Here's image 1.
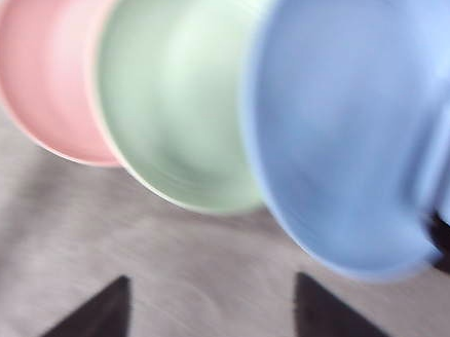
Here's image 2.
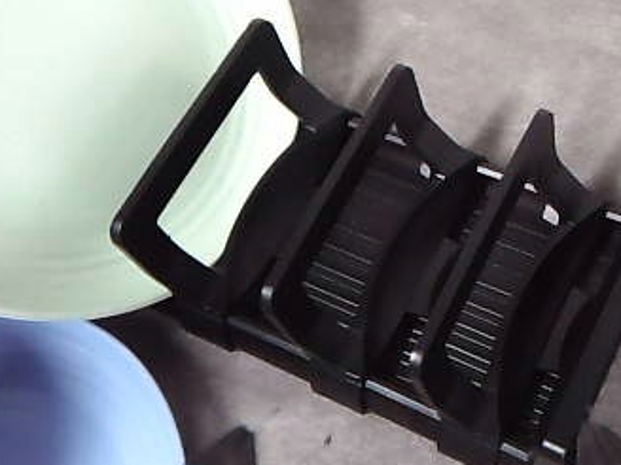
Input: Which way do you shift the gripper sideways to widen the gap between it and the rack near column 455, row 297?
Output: left
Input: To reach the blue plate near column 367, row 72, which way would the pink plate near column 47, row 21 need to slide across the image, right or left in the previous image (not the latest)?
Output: right
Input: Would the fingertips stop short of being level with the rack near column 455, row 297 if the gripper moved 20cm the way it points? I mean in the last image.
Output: no
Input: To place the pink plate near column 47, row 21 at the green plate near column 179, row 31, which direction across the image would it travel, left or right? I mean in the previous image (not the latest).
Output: right
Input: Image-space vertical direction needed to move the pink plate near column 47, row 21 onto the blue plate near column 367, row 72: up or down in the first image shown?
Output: down
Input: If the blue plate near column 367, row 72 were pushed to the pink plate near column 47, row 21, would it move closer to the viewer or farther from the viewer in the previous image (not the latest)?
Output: farther
